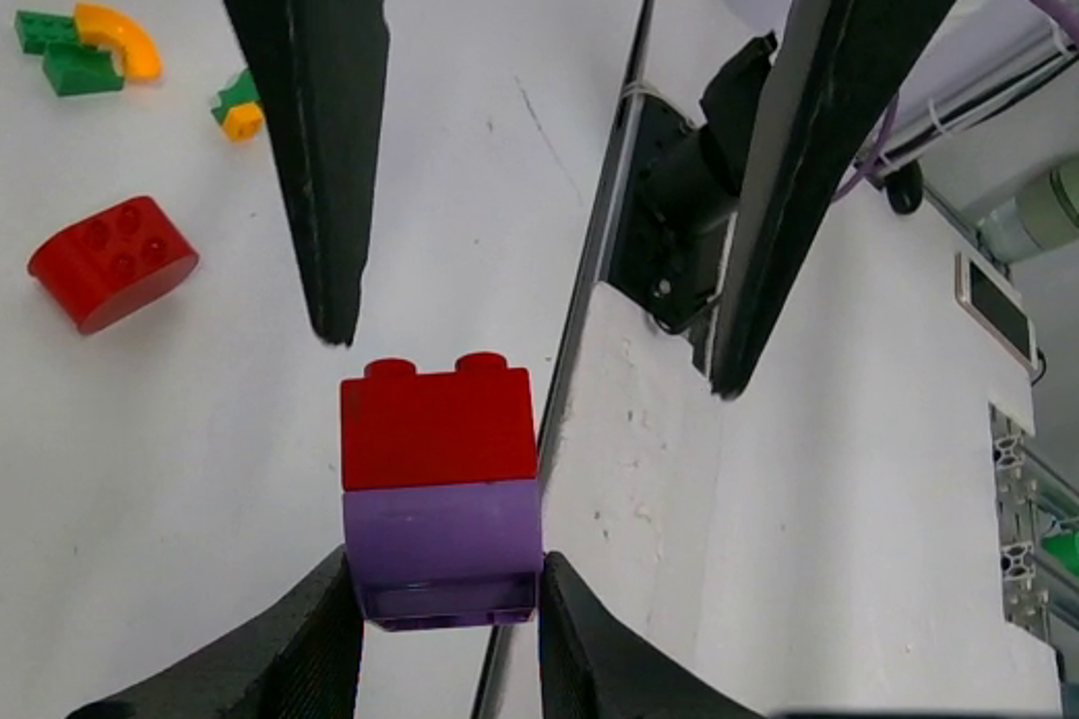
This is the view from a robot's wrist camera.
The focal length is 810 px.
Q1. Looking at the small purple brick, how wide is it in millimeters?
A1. 30 mm

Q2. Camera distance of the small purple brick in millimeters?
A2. 128 mm

